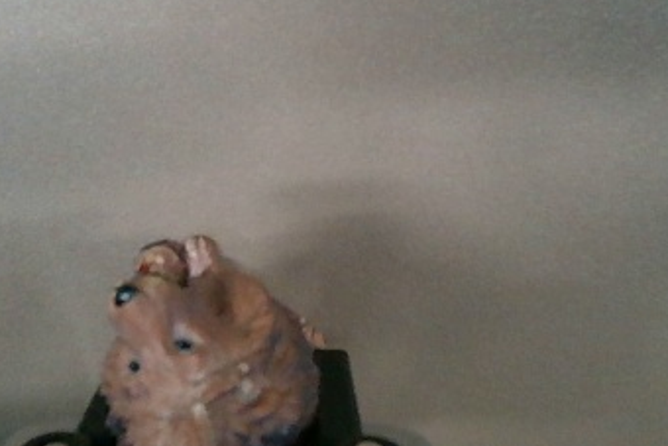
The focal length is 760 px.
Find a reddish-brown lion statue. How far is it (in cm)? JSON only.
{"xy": [211, 368], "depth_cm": 11.4}
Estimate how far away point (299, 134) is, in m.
0.167
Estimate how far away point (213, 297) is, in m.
0.124
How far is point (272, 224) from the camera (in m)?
0.172
